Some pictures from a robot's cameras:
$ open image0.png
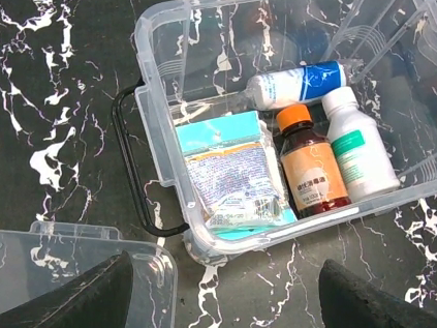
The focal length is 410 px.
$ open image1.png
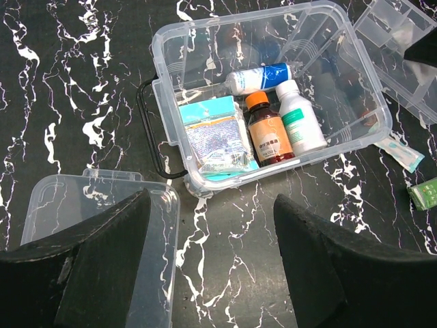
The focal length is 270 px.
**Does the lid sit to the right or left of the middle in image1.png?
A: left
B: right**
B

